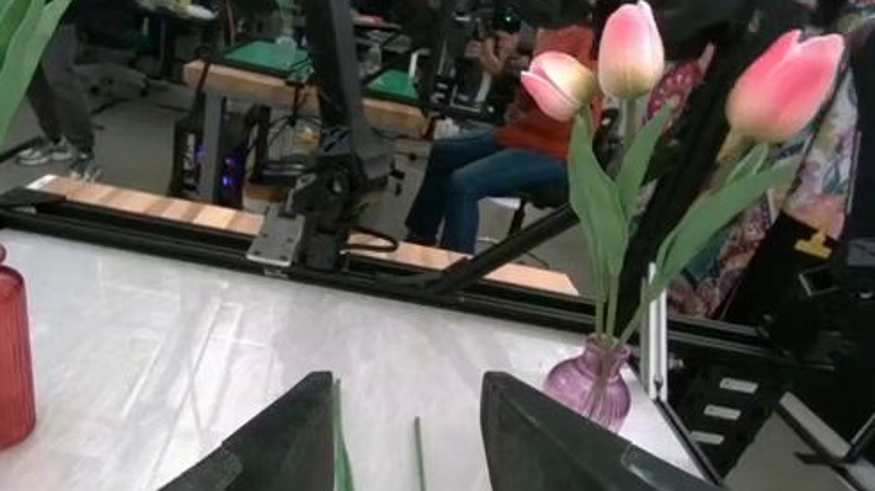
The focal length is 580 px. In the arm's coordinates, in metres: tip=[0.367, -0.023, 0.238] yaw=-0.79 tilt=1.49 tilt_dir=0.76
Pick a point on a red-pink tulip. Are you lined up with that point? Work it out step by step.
Red-pink tulip: pixel (783, 88)
Spot straight below the gripper: below the image
Error right in the image ≈ 0.163 m
Error up in the image ≈ 0.173 m
Image right, in the arm's axes = (cos(yaw), sin(yaw)) = (cos(-0.79), sin(-0.79)) = (0.704, -0.710)
Image up, in the arm's axes = (-sin(yaw), cos(yaw)) = (0.710, 0.704)
Move = error right × image right + error up × image up = 0.163 × (0.704, -0.710) + 0.173 × (0.710, 0.704) = (0.238, 0.006) m
New position = tip + move = (0.367, -0.023) + (0.238, 0.006) = (0.605, -0.017) m
Distance to move = √(0.238² + 0.006²) = 0.238 m
Lined up (within 0.02 m)? 0.238 ≥ 0.02, so no
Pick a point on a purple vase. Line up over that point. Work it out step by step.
Purple vase: pixel (586, 385)
Spot straight below the gripper: below the image
Error right in the image ≈ 0.179 m
Error up in the image ≈ 0.249 m
Image right, in the arm's axes = (cos(yaw), sin(yaw)) = (cos(-0.79), sin(-0.79)) = (0.704, -0.710)
Image up, in the arm's axes = (-sin(yaw), cos(yaw)) = (0.710, 0.704)
Move = error right × image right + error up × image up = 0.179 × (0.704, -0.710) + 0.249 × (0.710, 0.704) = (0.303, 0.048) m
New position = tip + move = (0.367, -0.023) + (0.303, 0.048) = (0.670, 0.025) m
Distance to move = √(0.303² + 0.048²) = 0.307 m
Lined up already (within 0.02 m)? 0.307 ≥ 0.02, so no
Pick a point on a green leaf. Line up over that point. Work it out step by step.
Green leaf: pixel (637, 155)
Spot straight below the gripper: below the image
Error right in the image ≈ 0.140 m
Error up in the image ≈ 0.228 m
Image right, in the arm's axes = (cos(yaw), sin(yaw)) = (cos(-0.79), sin(-0.79)) = (0.704, -0.710)
Image up, in the arm's axes = (-sin(yaw), cos(yaw)) = (0.710, 0.704)
Move = error right × image right + error up × image up = 0.140 × (0.704, -0.710) + 0.228 × (0.710, 0.704) = (0.260, 0.061) m
New position = tip + move = (0.367, -0.023) + (0.260, 0.061) = (0.627, 0.038) m
Distance to move = √(0.260² + 0.061²) = 0.267 m
Lined up already (within 0.02 m)? 0.267 ≥ 0.02, so no
